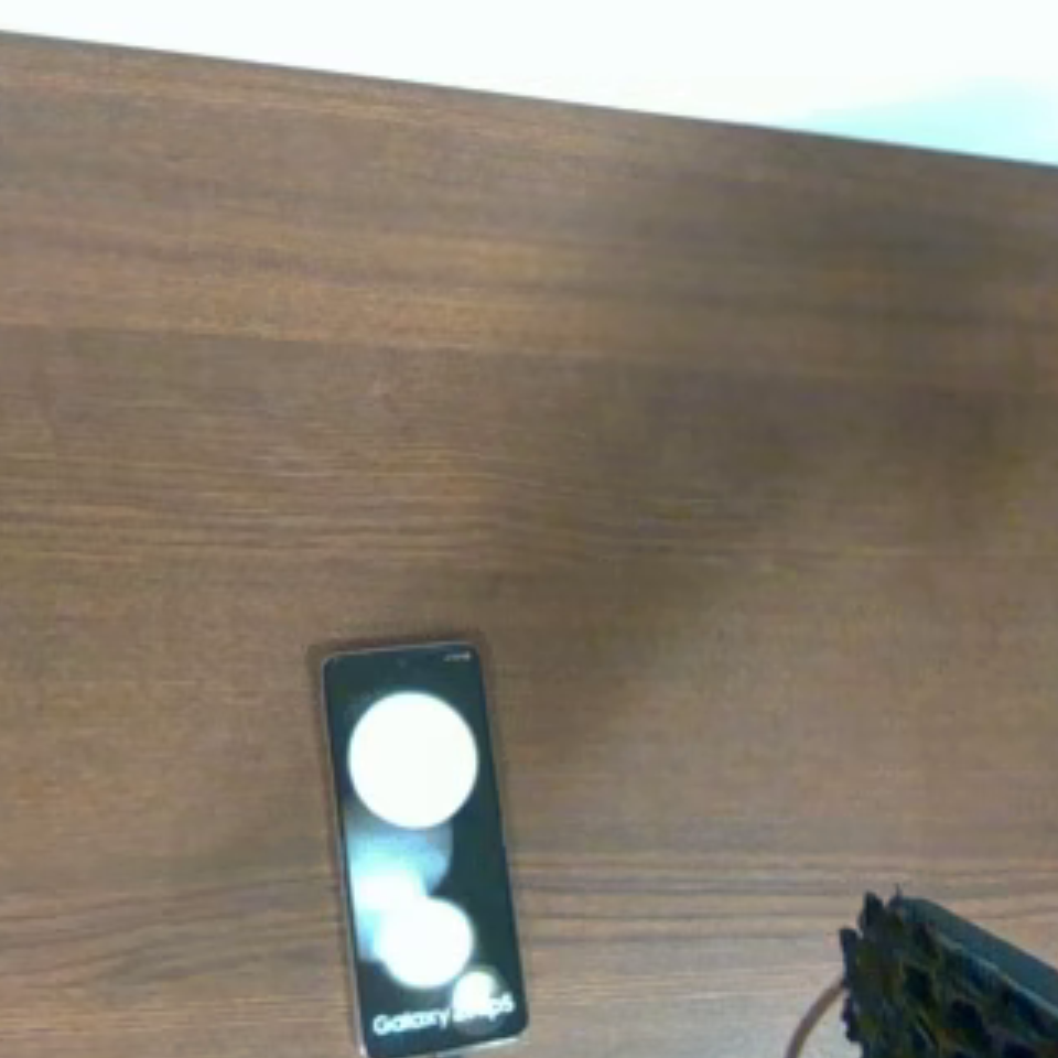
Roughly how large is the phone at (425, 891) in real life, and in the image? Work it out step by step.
Real size ≈ 16.6 cm
Edges: (394, 647), (446, 1051)
Size in the image = √((446 − 394)² + (1051 − 647)²) = 407 px
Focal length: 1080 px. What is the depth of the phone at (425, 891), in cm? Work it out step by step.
Depth = focal length × real size ÷ size in the image = 1080 × 16.6 ÷ 407 = 44.0 cm
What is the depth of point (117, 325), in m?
0.480
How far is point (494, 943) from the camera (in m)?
0.448
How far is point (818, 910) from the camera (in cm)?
49.0
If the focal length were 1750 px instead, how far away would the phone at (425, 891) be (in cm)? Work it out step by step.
Depth = focal length × real size ÷ size in the image = 1750 × 16.6 ÷ 407 = 71.4 cm
